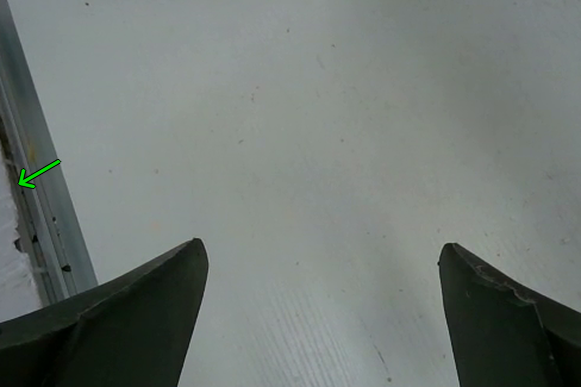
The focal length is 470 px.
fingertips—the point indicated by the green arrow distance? approximately 32.4 centimeters
